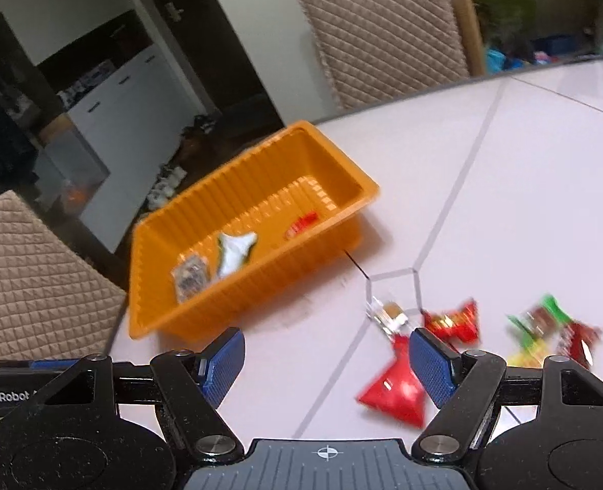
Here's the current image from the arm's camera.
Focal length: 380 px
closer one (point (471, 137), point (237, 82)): point (471, 137)
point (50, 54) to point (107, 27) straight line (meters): 0.69
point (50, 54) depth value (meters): 1.73
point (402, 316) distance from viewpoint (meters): 0.30
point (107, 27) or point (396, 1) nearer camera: point (396, 1)
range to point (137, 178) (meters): 2.38
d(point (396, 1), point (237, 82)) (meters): 2.35
